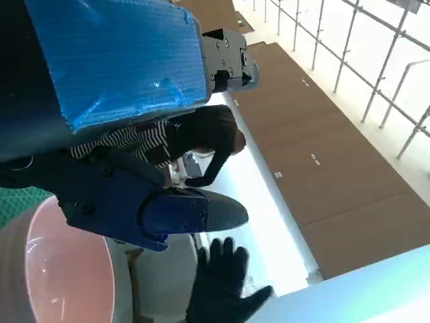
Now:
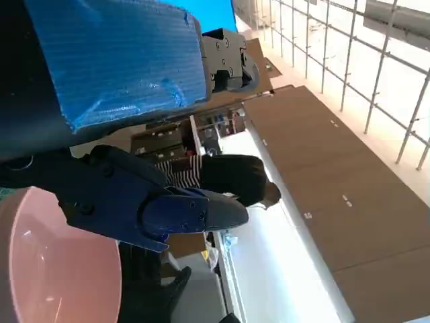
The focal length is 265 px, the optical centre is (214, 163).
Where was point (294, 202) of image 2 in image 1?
[265, 162]
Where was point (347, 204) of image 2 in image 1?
[315, 162]
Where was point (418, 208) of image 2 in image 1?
[379, 164]
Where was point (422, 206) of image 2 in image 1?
[382, 162]
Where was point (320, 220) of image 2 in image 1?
[289, 179]
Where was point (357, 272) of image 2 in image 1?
[322, 226]
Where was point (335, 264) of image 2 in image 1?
[303, 219]
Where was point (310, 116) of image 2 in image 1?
[282, 75]
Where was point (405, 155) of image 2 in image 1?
[370, 114]
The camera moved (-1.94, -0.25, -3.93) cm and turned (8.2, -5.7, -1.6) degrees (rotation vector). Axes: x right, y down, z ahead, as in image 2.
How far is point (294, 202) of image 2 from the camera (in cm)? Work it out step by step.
Match in image 1: (265, 162)
Lens distortion: small
Without the rotation = (265, 162) rotated by (-8.2, 5.7, 1.6) degrees = (293, 203)
Shift in x = 293 - 294 = -1 px, too small to triangulate
Estimated depth ≈ 232.4 cm
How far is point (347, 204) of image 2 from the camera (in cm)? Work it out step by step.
Match in image 1: (315, 162)
Lens distortion: small
Without the rotation = (315, 162) rotated by (-8.2, 5.7, 1.6) degrees = (347, 204)
Shift in x = 347 - 347 = 0 px, too small to triangulate
Estimated depth ≈ 220.9 cm
